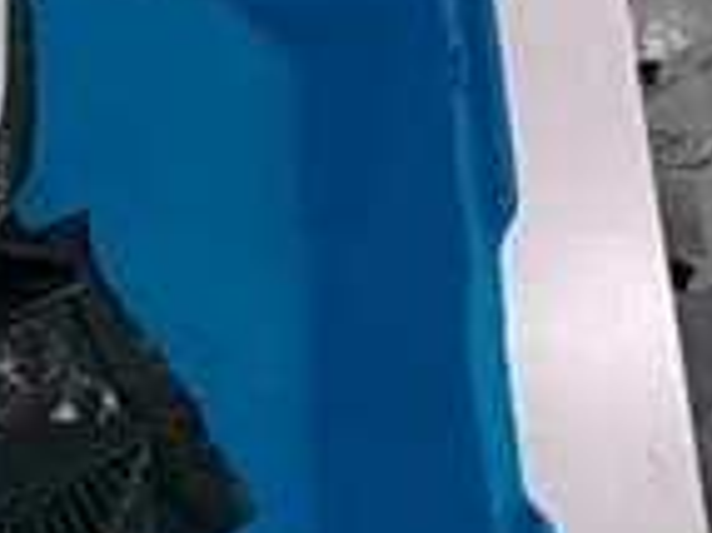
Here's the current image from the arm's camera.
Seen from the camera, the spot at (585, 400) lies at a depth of 0.432 metres.
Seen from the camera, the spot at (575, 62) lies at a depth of 0.487 metres.
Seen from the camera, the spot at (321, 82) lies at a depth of 0.365 metres.
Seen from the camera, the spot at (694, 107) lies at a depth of 1.237 metres.
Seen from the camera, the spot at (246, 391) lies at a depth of 0.329 metres.
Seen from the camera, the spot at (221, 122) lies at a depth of 0.349 metres.
